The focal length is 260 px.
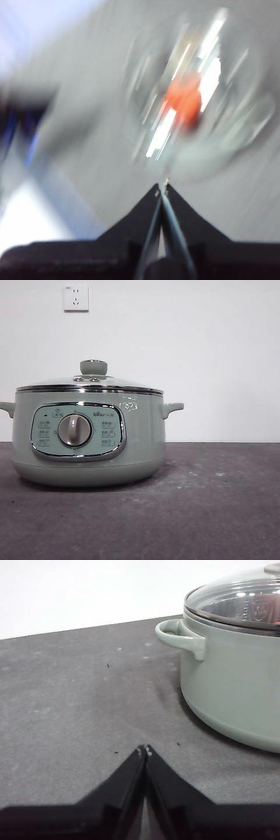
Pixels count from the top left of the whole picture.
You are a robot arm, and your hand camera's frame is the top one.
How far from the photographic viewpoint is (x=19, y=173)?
0.62m

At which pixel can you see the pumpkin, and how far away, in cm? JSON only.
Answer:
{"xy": [184, 102], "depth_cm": 48.3}

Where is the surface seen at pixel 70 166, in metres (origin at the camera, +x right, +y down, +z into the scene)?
(-0.153, 0.060, 0.596)

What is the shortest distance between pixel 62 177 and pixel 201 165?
11.93 inches

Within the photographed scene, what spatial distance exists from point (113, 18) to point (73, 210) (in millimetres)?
576

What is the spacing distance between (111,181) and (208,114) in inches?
9.77

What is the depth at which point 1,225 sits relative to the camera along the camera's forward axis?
563 millimetres

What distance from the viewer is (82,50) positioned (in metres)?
0.78

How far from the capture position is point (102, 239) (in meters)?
0.08

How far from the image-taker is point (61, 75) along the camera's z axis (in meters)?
0.75

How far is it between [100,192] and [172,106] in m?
0.23

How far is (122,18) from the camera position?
0.80m

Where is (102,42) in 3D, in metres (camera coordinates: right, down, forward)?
(-0.106, -0.280, 0.770)

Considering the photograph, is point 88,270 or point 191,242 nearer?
point 88,270

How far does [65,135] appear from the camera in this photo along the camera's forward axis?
2.118 ft

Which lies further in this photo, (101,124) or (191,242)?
(101,124)

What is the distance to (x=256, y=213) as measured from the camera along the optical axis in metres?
0.45

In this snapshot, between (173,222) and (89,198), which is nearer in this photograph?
(173,222)
